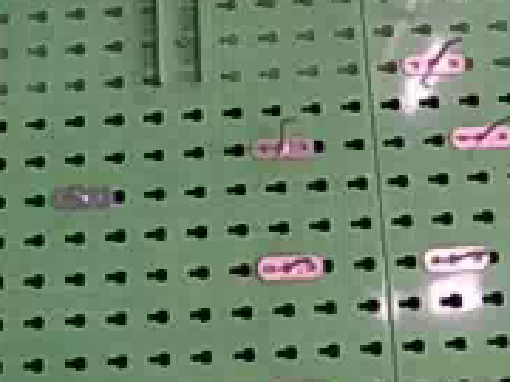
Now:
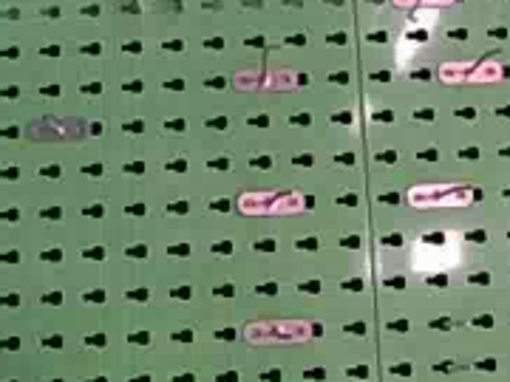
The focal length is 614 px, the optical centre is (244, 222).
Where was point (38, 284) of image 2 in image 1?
[62, 349]
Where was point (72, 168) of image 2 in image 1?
[96, 235]
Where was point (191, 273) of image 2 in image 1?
[212, 337]
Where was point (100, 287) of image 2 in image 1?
[123, 352]
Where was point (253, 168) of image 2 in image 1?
[272, 233]
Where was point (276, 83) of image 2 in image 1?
[293, 151]
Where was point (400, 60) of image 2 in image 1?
[414, 126]
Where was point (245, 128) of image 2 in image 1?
[263, 195]
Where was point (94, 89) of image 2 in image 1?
[118, 158]
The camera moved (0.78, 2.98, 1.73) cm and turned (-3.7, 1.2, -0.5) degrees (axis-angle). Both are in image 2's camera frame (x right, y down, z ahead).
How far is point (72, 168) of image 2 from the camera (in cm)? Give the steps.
Same point in image 1: (96, 235)
Lens distortion: small
With the camera's turn undone = (96, 235) rotated by (3.7, -1.2, 0.5) degrees = (82, 194)
Parallax in y = 194 - 168 = 26 px
Pixels from centre = 194 - 222 = -28 px
Depth = (focal length * move down - pixels from centre * move ahead) / parallax = (614 * 2.98 - (-28) * 1.73) / 26 = (1829.72 - (-48.44)) / 26 = 1878.16 / 26 = 72.2 cm
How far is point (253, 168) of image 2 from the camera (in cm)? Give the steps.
Same point in image 1: (272, 233)
Lens distortion: small
With the camera's turn undone = (272, 233) rotated by (3.7, -1.2, 0.5) degrees = (259, 194)
Parallax in y = 194 - 168 = 26 px
Pixels from centre = 194 - 222 = -28 px
Depth = (focal length * move down - pixels from centre * move ahead) / parallax = (614 * 2.98 - (-28) * 1.73) / 26 = (1829.72 - (-48.44)) / 26 = 1878.16 / 26 = 72.2 cm
